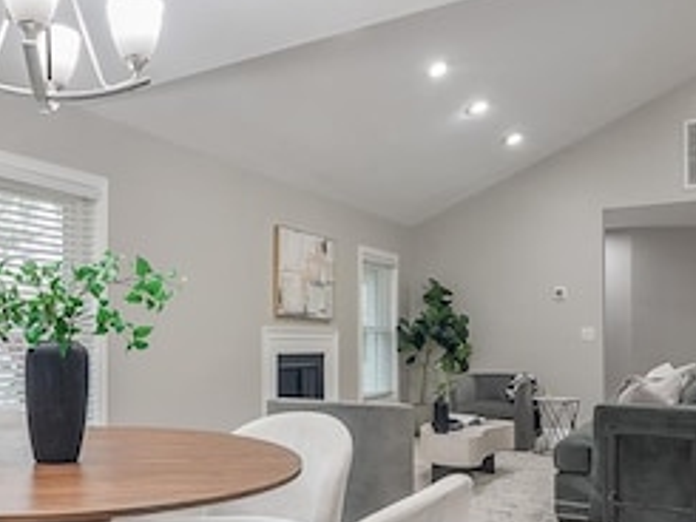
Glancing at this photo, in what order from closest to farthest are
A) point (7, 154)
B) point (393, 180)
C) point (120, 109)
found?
1. point (7, 154)
2. point (120, 109)
3. point (393, 180)

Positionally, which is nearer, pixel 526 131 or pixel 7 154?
pixel 7 154

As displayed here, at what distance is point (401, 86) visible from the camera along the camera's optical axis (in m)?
5.56

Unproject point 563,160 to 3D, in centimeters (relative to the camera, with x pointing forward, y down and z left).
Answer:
(810, -97, -210)

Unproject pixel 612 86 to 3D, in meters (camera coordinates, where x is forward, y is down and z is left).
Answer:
(7.03, -1.45, -2.20)

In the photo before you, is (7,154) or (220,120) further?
(220,120)

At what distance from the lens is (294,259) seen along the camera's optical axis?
20.2 feet

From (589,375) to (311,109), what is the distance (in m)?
4.32

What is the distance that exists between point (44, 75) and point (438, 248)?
6936 millimetres

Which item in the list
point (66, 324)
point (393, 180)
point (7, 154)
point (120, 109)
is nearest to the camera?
point (66, 324)

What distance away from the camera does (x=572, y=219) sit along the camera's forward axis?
316 inches

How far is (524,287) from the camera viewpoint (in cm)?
819

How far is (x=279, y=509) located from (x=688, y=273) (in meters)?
8.40

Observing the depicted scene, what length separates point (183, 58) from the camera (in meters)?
3.64

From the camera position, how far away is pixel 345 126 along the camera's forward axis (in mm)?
5767

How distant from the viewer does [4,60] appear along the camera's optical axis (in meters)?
3.45

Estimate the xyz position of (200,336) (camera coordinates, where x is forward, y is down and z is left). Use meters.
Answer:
(4.96, 0.53, 1.03)

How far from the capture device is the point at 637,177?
25.5ft

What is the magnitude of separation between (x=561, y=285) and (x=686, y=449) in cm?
415

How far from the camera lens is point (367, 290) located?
7.72 meters

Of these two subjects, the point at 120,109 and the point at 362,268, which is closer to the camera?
the point at 120,109

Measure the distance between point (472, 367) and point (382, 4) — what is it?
18.7 ft

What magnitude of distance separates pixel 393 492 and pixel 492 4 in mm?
3014
